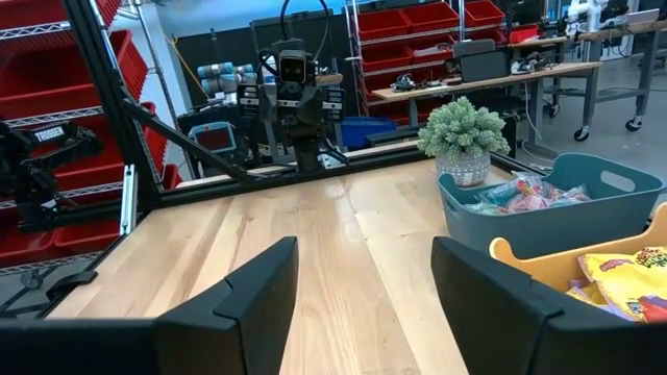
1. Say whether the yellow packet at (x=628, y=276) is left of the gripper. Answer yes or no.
no
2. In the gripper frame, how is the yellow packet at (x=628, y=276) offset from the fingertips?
22.5 centimeters right, then 10.6 centimeters down, then 13.3 centimeters forward
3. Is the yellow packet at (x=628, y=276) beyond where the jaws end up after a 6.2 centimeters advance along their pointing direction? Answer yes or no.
yes
